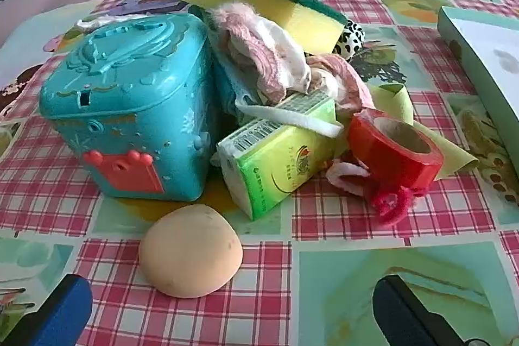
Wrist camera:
Operator: If this photo were flipped top-to-bottom, on which side would the red tape roll appear, right or left?
Robot: right
Operator: Which way should I push the green tissue pack to get it closer to the peach soft egg-shaped sponge @ x=191, y=258: left or right, from the camera's view?
Robot: left
Operator: Is it false that the red tape roll sits left of the photo's centre?
Robot: yes
Operator: From the middle of the image, which direction, left or right, should a sideways sweep go so that it meets the teal plastic box @ x=134, y=119 on its way to the border?
Robot: left
